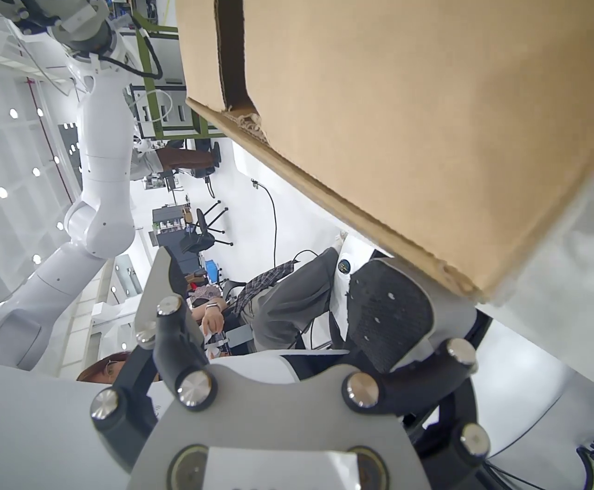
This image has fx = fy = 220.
[request] Need depth of the point at (344,442) from the camera. (Unit: centimetres)
[reply] 4.8
[request] quick q: the point at (201,215) under 620 cm from the cam? Answer yes or no.
[reply] Yes
[request] What's farther from the viewpoint: the point at (100,63) or the point at (91,35)?
[reply] point at (100,63)
